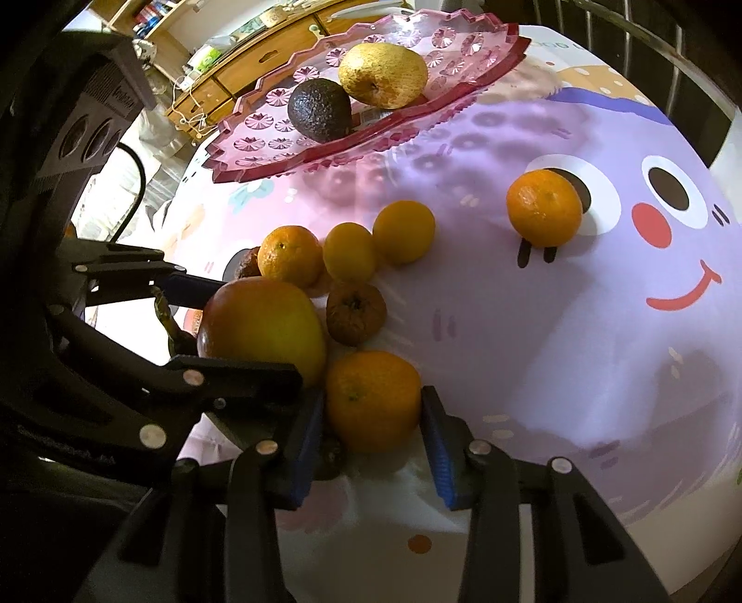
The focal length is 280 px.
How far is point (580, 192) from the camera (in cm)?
12.7
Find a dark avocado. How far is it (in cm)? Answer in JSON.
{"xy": [320, 116], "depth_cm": 18.1}
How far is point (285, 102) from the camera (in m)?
0.229
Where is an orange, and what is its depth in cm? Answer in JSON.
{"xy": [372, 388], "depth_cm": 10.8}
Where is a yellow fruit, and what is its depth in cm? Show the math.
Pixel: (406, 225)
Endpoints: (373, 232), (434, 232)
Apparent size = 434 − 373 = 61 px
Actual size ≈ 3.2 cm
Depth = focal length × actual size ÷ apparent size = 280 × 3.2 ÷ 61 = 14.7 cm
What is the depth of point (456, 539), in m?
0.106
